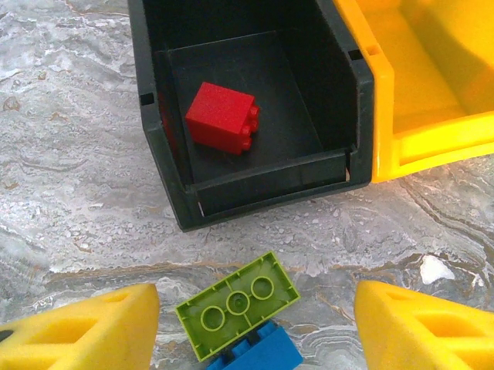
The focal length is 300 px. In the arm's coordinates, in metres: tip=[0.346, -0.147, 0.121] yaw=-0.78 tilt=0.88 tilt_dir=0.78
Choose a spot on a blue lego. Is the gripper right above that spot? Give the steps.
Blue lego: pixel (275, 352)
Spot straight below the gripper: (251, 310)
Offset right in the image ~ 0.012 m
Offset up in the image ~ -0.021 m
Image right, in the arm's axes = (cos(yaw), sin(yaw)) = (cos(-0.78), sin(-0.78)) = (0.711, -0.703)
Image up, in the arm's axes = (-sin(yaw), cos(yaw)) = (0.703, 0.711)
Move = offset right * image right + offset up * image up = 0.012 * (0.711, -0.703) + (-0.021) * (0.703, 0.711) = (-0.006, -0.023) m
Goal = tip + move = (0.346, -0.147) + (-0.006, -0.023) = (0.340, -0.170) m
Distance to move = sqrt((-0.006)**2 + (-0.023)**2) = 0.024 m
Lined up (within 0.02 m)? 0.024 >= 0.02, so no
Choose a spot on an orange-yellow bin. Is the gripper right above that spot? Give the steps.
Orange-yellow bin: pixel (428, 49)
Spot straight below the gripper: (251, 310)
Offset right in the image ~ 0.152 m
Offset up in the image ~ 0.209 m
Image right, in the arm's axes = (cos(yaw), sin(yaw)) = (cos(-0.78), sin(-0.78)) = (0.711, -0.703)
Image up, in the arm's axes = (-sin(yaw), cos(yaw)) = (0.703, 0.711)
Move = offset right * image right + offset up * image up = 0.152 * (0.711, -0.703) + 0.209 * (0.703, 0.711) = (0.255, 0.042) m
Goal = tip + move = (0.346, -0.147) + (0.255, 0.042) = (0.601, -0.105) m
Distance to move = sqrt(0.255**2 + 0.042**2) = 0.258 m
Lined up (within 0.02 m)? 0.258 >= 0.02, so no
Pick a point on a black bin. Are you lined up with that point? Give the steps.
Black bin: pixel (289, 53)
Spot straight below the gripper: (251, 310)
Offset right in the image ~ 0.030 m
Offset up in the image ~ 0.199 m
Image right, in the arm's axes = (cos(yaw), sin(yaw)) = (cos(-0.78), sin(-0.78)) = (0.711, -0.703)
Image up, in the arm's axes = (-sin(yaw), cos(yaw)) = (0.703, 0.711)
Move = offset right * image right + offset up * image up = 0.030 * (0.711, -0.703) + 0.199 * (0.703, 0.711) = (0.161, 0.120) m
Goal = tip + move = (0.346, -0.147) + (0.161, 0.120) = (0.507, -0.027) m
Distance to move = sqrt(0.161**2 + 0.120**2) = 0.201 m
Lined up (within 0.02 m)? 0.201 >= 0.02, so no
